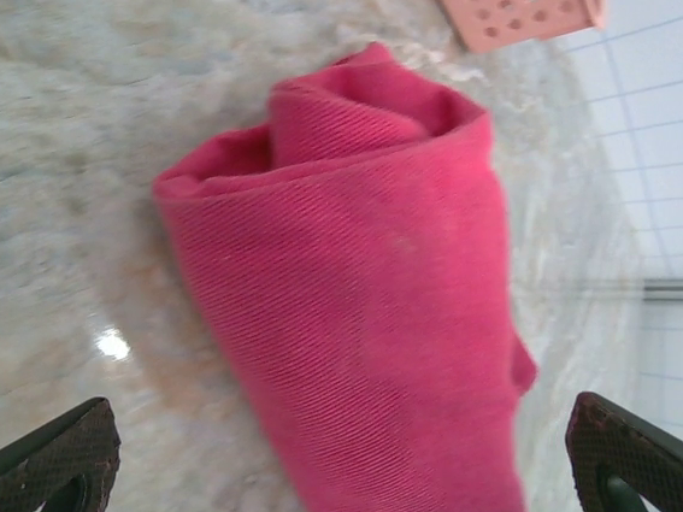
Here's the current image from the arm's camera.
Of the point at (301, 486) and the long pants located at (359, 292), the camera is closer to the long pants located at (359, 292).
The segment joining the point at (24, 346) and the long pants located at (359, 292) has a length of 4 in.
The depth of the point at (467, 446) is 6 in.
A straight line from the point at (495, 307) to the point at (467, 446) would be 2 in long.
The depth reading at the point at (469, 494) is 6 in.
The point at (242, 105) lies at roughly 7 in from the camera.
